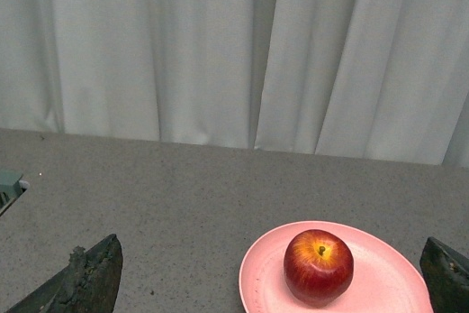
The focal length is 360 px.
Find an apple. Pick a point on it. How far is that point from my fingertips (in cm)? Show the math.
Where the fingertips would meet: pixel (271, 248), depth ≈ 10.2 cm
Apple: pixel (319, 260), depth ≈ 39.4 cm
Forward = object depth - fingertip depth = 39.4 - 10.2 = 29.2 cm
Right of the fingertips ≈ 8.2 cm
Down from the fingertips ≈ 6.6 cm
Total distance = √(forward² + right² + down²) = √(29.2² + 8.2² + 6.6²) = 31.0 cm
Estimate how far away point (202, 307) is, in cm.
41.9
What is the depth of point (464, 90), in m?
0.649
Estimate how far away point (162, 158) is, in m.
0.706
